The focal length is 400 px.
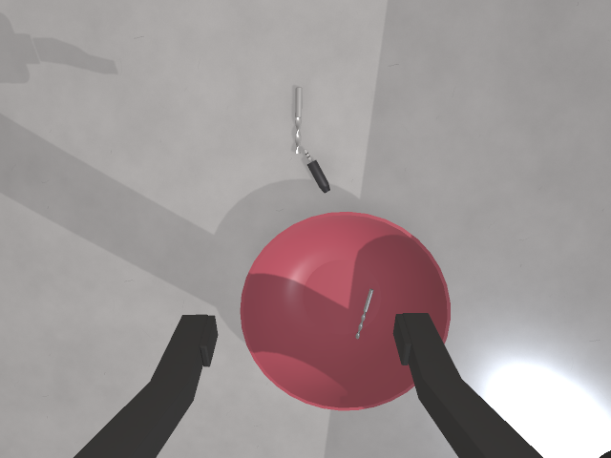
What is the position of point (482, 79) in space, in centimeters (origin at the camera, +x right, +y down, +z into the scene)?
(16.5, -13.9, 37.0)

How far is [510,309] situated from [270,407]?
0.904 feet

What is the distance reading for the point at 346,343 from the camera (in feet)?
1.361

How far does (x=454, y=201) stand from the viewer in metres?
0.390

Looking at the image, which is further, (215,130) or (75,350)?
(75,350)

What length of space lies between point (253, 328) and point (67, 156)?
10.11 inches

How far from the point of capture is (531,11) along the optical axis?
1.175ft

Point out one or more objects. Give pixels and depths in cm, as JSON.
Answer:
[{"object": "plug", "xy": [317, 174], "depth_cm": 38.2}, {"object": "bowl", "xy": [327, 303], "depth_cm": 41.0}]

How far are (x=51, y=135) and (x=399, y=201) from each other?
0.356m

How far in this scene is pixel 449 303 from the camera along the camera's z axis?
0.354 m

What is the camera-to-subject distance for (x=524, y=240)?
39.3cm

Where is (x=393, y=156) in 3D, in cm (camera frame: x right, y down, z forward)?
(8.6, -7.1, 38.6)

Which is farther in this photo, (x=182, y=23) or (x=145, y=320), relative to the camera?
(x=145, y=320)

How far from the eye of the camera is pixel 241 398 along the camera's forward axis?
0.438m

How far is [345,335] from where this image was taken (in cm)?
41.5

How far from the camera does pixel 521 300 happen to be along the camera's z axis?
40.3 cm

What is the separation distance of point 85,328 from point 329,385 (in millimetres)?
272

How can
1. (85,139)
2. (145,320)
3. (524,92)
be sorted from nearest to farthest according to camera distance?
1. (524,92)
2. (85,139)
3. (145,320)
